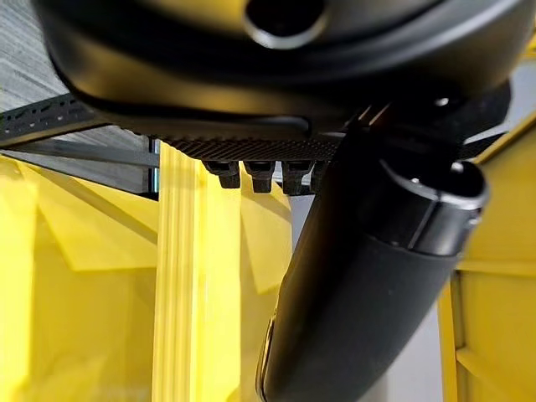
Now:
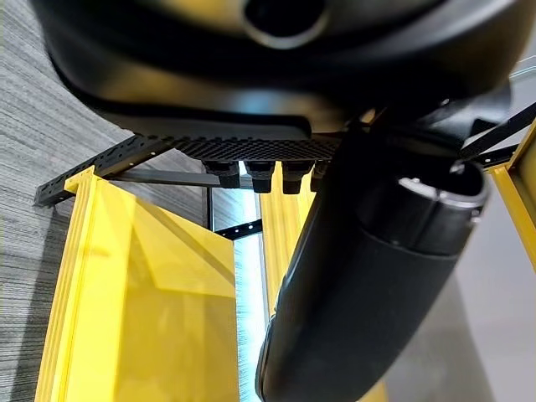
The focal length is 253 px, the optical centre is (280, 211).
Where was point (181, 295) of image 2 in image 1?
[102, 273]
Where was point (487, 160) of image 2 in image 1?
hidden
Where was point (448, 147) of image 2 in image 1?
on the gripper
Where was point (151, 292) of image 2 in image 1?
[64, 277]
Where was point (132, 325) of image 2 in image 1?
[42, 312]
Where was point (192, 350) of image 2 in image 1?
[114, 323]
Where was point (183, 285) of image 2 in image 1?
[106, 262]
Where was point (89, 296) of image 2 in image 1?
out of view
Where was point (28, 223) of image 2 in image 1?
out of view
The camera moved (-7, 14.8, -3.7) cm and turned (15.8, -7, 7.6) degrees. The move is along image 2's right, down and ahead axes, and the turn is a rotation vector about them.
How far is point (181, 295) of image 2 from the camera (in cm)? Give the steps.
Match in image 1: (102, 273)
Lens distortion: small
With the camera's turn undone = (102, 273) rotated by (-15.8, 7, -7.6) degrees = (141, 369)
Parallax in y = 369 - 295 = 74 px
Pixels from centre = 369 - 211 = 158 px
Depth = (focal length · move down - pixels from centre · move ahead) / parallax = (253 · 14.8 - 158 · (-3.7)) / 74 = (3744.4 - (-584.6)) / 74 = 4329 / 74 = 58.5 cm
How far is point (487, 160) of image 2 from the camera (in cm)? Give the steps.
Match in image 1: hidden, so can't triangulate
Depth ≈ 61.4 cm
